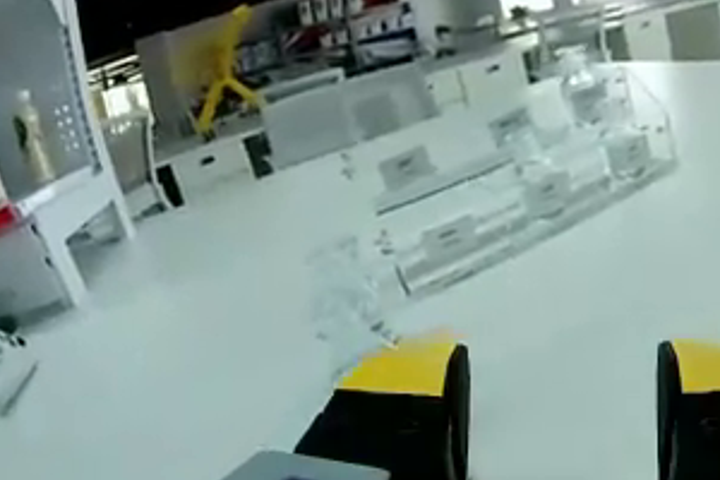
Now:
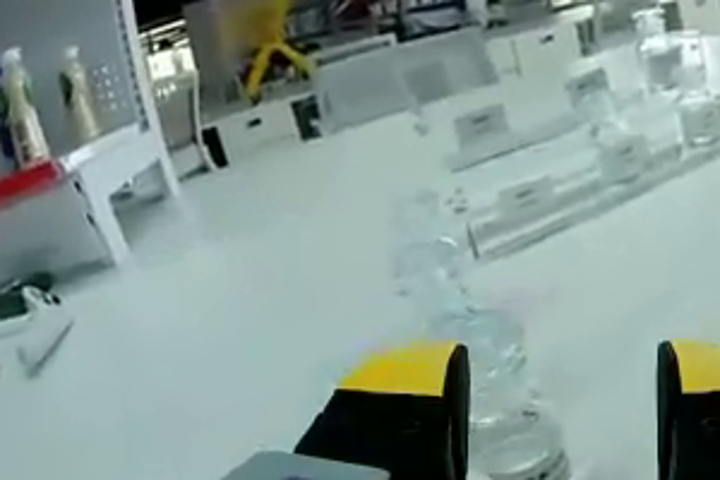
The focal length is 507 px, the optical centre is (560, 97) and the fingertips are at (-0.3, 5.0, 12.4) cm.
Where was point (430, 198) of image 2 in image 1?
[350, 243]
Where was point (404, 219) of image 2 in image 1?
[326, 264]
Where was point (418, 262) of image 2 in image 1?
[335, 306]
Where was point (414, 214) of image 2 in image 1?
[335, 259]
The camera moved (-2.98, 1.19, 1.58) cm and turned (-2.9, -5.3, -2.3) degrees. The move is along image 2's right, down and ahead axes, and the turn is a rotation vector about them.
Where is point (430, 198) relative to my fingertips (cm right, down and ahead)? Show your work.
Match in image 1: (350, 243)
Lens distortion: too large to triangulate
Depth ≈ 32.6 cm
Right of the camera ≈ -8.6 cm
Down from the camera ≈ 6.7 cm
Offset = (right, down, depth) − fingertips = (-8.6, 6.7, 32.6) − (-0.3, 5.0, 12.4) = (-8.3, 1.7, 20.2) cm
Would the fingertips close on that exact spot? no
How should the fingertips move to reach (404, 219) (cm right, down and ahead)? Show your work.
Match in image 1: (326, 264)
Lens distortion: too large to triangulate
Depth ≈ 31.0 cm
Right of the camera ≈ -10.1 cm
Down from the camera ≈ 7.9 cm
Offset = (right, down, depth) − fingertips = (-10.1, 7.9, 31.0) − (-0.3, 5.0, 12.4) = (-9.8, 2.9, 18.6) cm
Would the fingertips close on that exact spot? no
